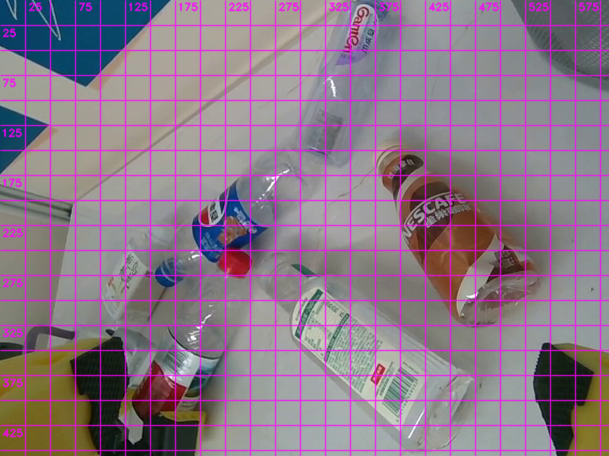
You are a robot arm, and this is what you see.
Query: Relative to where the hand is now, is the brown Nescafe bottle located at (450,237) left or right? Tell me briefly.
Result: Right, no doubt.
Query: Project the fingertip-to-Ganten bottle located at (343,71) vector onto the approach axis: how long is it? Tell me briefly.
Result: 33.1 centimetres more.
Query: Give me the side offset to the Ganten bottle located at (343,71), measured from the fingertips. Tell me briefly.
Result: Should be 1.2 centimetres to the right.
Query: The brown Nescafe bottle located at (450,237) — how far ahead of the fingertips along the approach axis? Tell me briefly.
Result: 15.7 centimetres more.
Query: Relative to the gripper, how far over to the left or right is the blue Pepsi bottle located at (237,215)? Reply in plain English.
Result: 9.1 centimetres to the left to line up with the blue Pepsi bottle located at (237,215).
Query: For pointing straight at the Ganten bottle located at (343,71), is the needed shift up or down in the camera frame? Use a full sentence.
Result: Head up to aim at the Ganten bottle located at (343,71).
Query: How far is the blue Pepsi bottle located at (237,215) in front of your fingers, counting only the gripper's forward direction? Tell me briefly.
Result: The blue Pepsi bottle located at (237,215) is 30.3 centimetres ahead.
